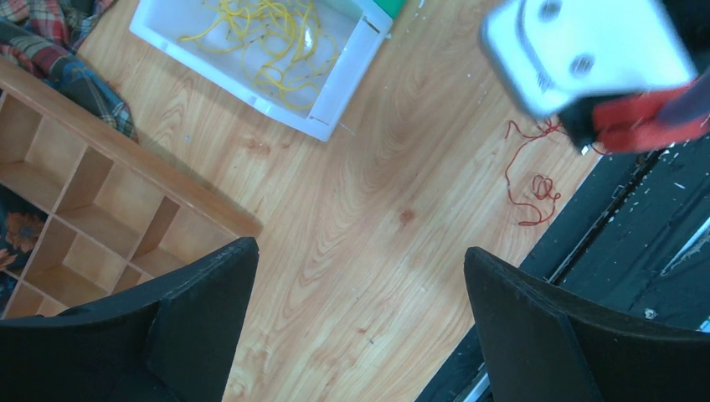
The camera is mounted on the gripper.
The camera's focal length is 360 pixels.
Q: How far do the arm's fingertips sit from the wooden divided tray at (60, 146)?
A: around 15.9 inches
